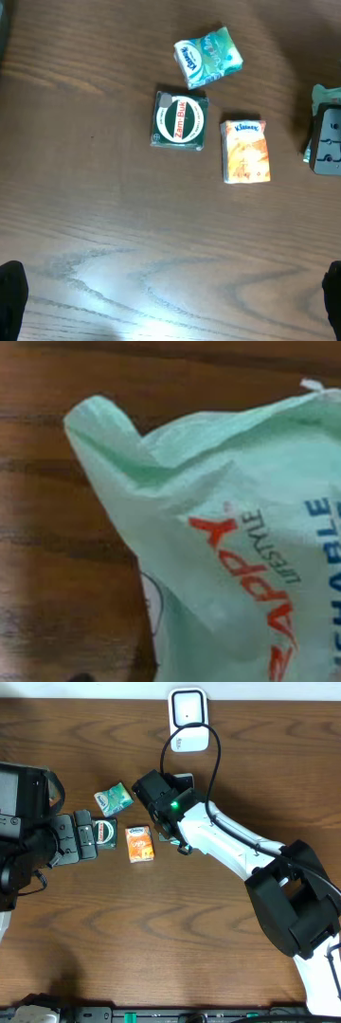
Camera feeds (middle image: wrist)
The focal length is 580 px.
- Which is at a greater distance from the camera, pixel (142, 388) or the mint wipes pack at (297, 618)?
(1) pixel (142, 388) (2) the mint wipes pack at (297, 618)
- 1
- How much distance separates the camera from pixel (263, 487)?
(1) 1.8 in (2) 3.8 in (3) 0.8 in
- 2
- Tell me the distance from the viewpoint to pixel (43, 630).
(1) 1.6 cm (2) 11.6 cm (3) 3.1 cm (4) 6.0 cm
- 2
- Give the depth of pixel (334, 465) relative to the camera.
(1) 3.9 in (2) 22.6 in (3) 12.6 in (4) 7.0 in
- 1
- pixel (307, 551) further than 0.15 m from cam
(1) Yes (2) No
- 2
